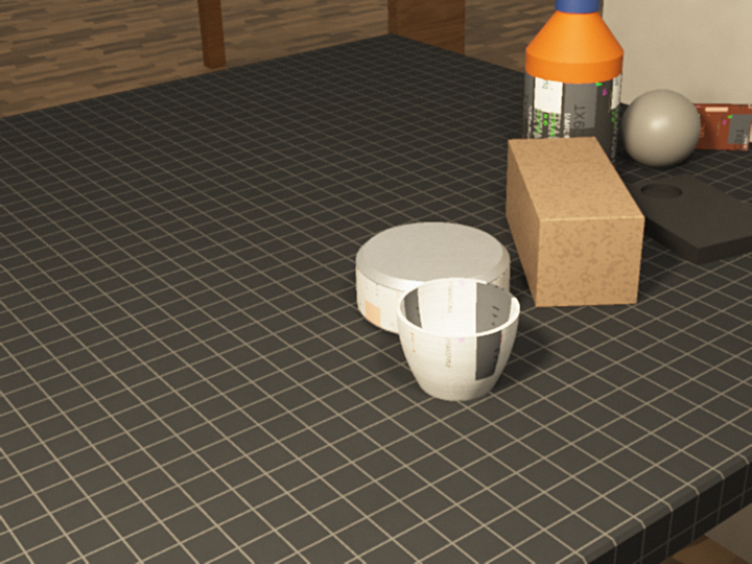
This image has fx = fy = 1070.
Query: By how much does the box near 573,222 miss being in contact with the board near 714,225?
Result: 0.5 in
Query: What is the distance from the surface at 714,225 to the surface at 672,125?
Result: 4.4 in
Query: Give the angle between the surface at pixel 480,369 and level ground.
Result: 76 deg
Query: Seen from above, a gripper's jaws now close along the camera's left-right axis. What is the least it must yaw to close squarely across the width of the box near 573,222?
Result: 1 deg
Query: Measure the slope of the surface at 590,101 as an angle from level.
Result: 90 deg
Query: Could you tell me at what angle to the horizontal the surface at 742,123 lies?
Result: 90 deg
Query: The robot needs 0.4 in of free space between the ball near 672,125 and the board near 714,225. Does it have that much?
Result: yes
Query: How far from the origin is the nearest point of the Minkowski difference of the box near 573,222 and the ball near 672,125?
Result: 3.1 in
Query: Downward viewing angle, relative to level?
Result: 27 deg
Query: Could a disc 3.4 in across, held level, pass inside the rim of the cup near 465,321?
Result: no
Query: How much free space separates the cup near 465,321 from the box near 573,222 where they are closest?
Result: 2.3 in
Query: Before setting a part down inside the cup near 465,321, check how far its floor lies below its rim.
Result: 1.3 in
